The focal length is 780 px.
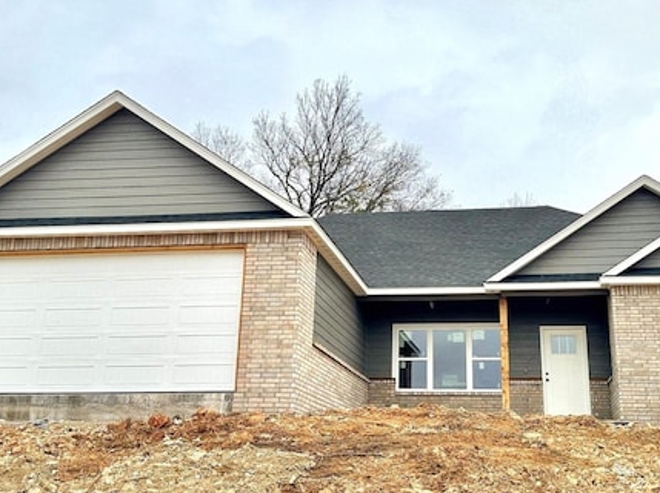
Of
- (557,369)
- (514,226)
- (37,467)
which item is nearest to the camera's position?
(37,467)

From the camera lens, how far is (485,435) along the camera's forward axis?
31.1 ft

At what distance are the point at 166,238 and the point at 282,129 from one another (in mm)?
22641

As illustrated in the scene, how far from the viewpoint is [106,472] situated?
830 centimetres

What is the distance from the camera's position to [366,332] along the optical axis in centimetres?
1698

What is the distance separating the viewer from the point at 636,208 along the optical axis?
15.3 metres

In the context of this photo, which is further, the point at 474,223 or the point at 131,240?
the point at 474,223

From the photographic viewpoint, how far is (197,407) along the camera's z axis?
11784mm

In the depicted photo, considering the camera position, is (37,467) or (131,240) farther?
(131,240)

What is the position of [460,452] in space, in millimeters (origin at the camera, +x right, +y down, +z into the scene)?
(1414, 2226, 8371)

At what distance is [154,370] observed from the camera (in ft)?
40.2

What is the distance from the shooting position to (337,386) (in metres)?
14.2

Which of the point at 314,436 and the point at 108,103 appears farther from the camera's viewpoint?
the point at 108,103

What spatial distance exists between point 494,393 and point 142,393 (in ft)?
24.5

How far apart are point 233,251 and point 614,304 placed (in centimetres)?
699

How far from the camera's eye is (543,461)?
27.1 feet

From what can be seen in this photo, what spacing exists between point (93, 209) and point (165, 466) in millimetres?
6128

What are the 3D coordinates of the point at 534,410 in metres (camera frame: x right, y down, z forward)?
(4.12, 3.32, 15.51)

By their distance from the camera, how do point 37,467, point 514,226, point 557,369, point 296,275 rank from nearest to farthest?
point 37,467 → point 296,275 → point 557,369 → point 514,226

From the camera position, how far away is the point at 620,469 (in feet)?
26.5

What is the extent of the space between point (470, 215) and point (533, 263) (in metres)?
5.12

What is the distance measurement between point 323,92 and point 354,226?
15332 millimetres

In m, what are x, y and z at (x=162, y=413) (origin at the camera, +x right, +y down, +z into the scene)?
(-2.51, 2.52, 11.95)
